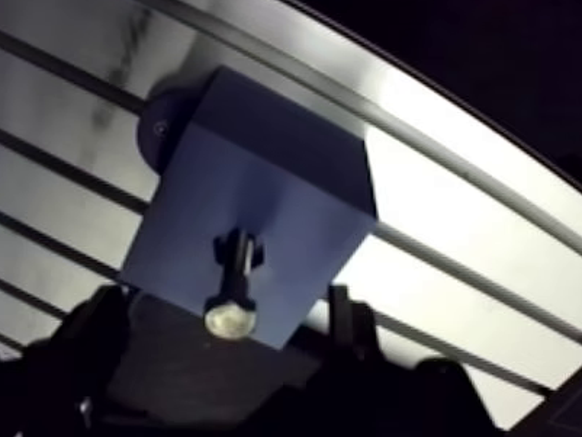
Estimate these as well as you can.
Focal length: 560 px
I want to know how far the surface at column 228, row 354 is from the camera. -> Around 13 in
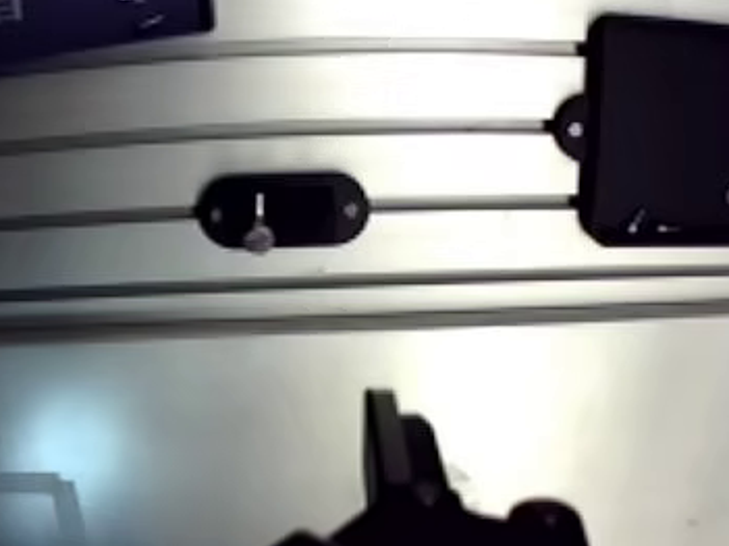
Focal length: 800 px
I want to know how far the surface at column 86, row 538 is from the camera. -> Around 22 in
